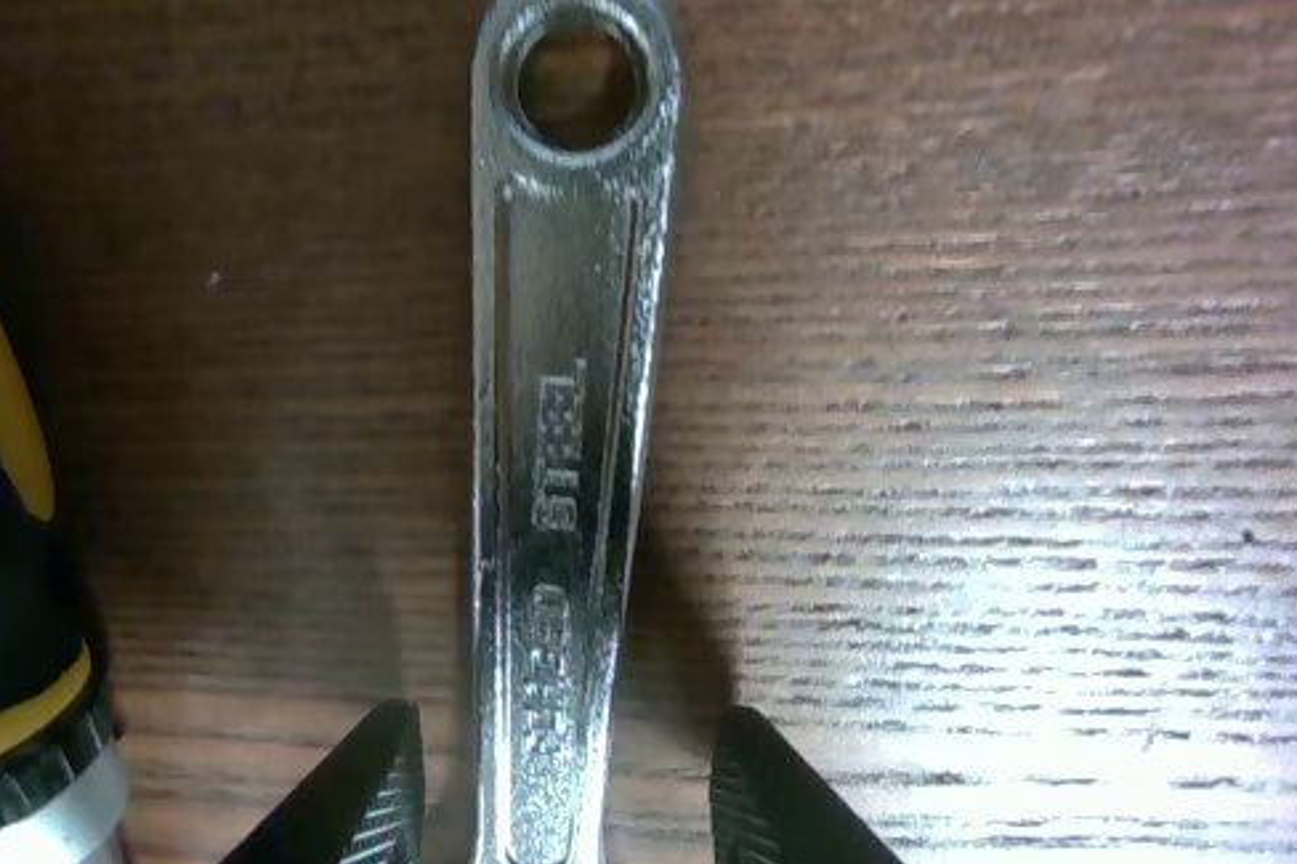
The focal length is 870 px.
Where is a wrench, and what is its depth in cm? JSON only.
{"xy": [570, 357], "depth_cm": 8.3}
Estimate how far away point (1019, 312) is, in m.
0.080
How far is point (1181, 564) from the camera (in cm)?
8.7
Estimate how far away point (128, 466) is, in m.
0.095
